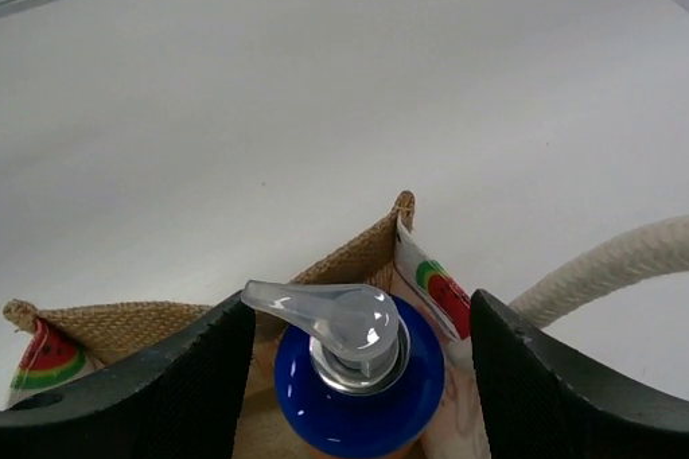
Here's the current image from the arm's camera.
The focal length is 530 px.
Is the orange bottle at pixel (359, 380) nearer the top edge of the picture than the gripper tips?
no
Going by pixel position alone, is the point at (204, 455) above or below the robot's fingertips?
below
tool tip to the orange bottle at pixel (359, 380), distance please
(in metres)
0.022
